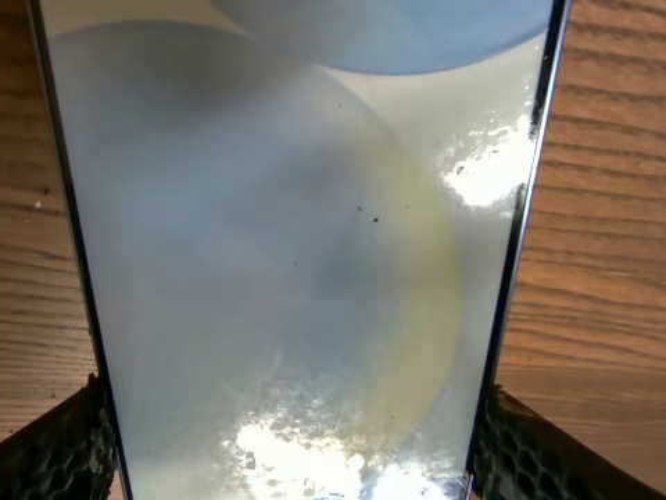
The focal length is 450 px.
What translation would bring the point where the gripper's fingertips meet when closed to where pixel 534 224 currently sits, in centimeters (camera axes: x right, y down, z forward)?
(7.6, -4.3, 6.2)

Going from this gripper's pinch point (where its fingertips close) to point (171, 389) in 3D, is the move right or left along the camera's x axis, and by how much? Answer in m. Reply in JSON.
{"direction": "left", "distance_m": 0.023}

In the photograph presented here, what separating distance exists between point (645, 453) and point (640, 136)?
0.24 meters

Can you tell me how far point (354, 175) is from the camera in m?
0.07

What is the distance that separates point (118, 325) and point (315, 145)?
0.158ft

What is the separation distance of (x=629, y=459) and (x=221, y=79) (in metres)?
0.34

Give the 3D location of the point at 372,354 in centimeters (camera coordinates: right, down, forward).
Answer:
(0.7, 1.9, 8.2)

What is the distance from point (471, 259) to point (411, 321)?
0.049 ft

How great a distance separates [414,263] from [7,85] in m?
0.10

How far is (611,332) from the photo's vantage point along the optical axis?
20.5 centimetres

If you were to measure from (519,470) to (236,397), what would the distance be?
0.05 metres

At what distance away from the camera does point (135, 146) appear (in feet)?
0.22

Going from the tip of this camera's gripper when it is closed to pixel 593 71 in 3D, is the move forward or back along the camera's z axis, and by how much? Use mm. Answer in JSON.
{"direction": "forward", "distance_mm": 34}

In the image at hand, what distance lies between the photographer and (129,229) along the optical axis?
7.3cm

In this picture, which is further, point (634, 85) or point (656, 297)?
point (656, 297)

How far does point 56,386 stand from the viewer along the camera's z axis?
146 mm

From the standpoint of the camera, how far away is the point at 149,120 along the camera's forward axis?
0.07 meters

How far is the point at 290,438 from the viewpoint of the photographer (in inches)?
3.49

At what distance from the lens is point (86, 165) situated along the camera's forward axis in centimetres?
7.0

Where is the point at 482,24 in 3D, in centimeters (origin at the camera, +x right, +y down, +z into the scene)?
(2.1, -3.2, 6.5)

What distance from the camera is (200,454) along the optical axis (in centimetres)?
9.0

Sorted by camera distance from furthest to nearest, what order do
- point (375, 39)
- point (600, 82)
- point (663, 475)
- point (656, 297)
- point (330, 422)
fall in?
point (663, 475)
point (656, 297)
point (600, 82)
point (330, 422)
point (375, 39)

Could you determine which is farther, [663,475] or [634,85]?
[663,475]

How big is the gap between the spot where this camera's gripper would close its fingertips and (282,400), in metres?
0.01

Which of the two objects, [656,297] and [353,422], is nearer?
[353,422]

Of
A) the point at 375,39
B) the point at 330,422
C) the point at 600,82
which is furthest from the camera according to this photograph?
the point at 600,82

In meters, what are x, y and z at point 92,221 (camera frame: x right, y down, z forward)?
(-0.041, -0.005, 0.073)
